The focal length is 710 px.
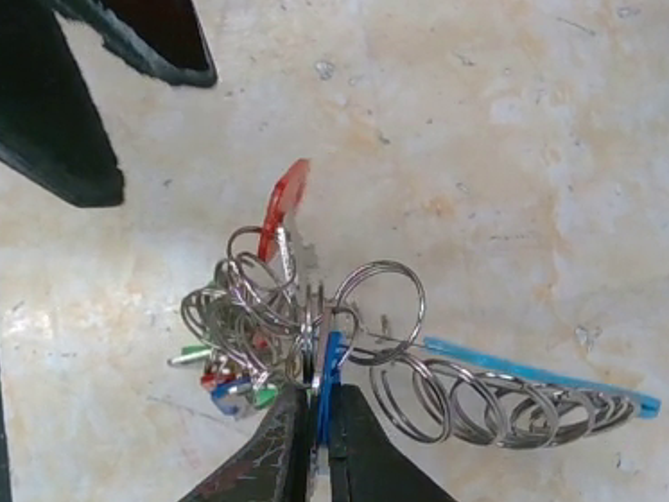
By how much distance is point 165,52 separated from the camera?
12.5 cm

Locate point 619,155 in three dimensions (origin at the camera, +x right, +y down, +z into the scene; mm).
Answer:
(133, -44, 327)

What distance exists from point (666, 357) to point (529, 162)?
10.9 cm

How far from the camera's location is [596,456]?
1.006ft

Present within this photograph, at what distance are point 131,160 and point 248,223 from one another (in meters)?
0.062

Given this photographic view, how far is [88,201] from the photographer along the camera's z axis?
0.493 feet

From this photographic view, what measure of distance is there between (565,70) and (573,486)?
19.2 centimetres

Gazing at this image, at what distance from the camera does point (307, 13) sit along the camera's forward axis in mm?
340

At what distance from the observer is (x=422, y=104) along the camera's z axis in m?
0.332

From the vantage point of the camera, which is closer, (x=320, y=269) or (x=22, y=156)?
(x=22, y=156)

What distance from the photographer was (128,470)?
308 millimetres

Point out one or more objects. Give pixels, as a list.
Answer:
- keyring (492, 400)
- blue-headed key (329, 366)

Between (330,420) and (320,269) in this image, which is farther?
(320,269)

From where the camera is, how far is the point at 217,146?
330mm

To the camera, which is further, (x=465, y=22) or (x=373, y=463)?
(x=465, y=22)

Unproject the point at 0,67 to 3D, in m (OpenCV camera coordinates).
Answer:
(-0.070, -0.038, 0.150)

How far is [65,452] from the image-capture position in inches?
12.19

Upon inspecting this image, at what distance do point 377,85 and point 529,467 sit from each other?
0.617ft
